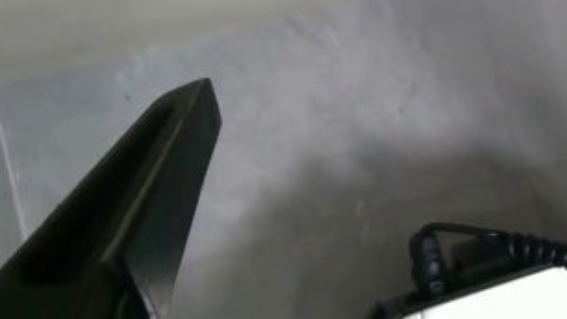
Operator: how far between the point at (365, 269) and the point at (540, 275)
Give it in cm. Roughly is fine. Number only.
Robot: 28
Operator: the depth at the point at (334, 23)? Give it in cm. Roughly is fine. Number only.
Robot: 69
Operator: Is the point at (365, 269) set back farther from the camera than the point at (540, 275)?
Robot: Yes
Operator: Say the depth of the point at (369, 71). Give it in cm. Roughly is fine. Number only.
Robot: 69
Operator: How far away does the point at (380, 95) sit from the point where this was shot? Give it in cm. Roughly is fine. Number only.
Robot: 69
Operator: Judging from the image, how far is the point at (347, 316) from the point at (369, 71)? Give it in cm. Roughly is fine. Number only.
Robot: 28
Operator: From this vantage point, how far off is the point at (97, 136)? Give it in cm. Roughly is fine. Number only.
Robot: 71
